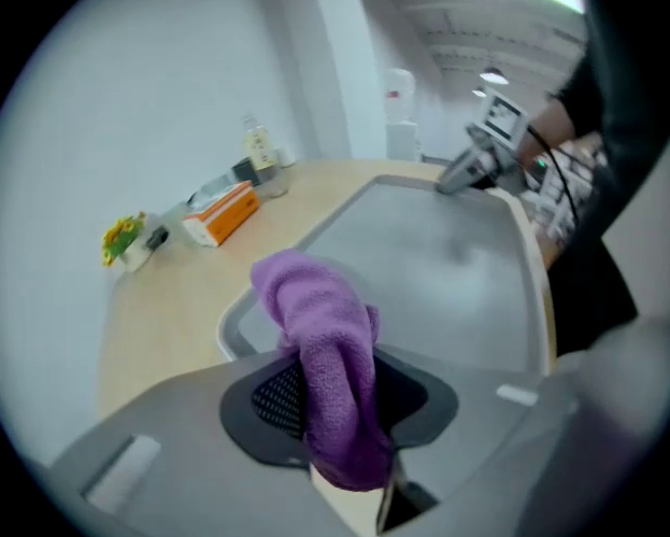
[request] Figure out the depth difference between the spot at <336, 191> and the closer spot at <309, 250>
Round it. Spell it out.
[reply] Sixteen centimetres
[request] How far is the cloth seen at <329, 363> from where the picture was taken? Round it. Spell it out.
[reply] Eight centimetres
[request] camera to the spot at <337, 311> distance pls
Round it. Spell it out.
[reply] Nine centimetres
[request] Which is at a greater distance from the camera, the spot at <339, 195> or the spot at <453, 144>?
[reply] The spot at <453, 144>
[request] Find the depth of the spot at <351, 328>. Round it. Spell it out.
[reply] Nine centimetres
[request] Let me know the depth of the spot at <322, 361>. Round it. Spell it out.
[reply] Eight centimetres
[request] Give the 3D distance separating the spot at <337, 311> and the cloth seen at <329, 363>. Round it. Spell it out.
[reply] Three centimetres
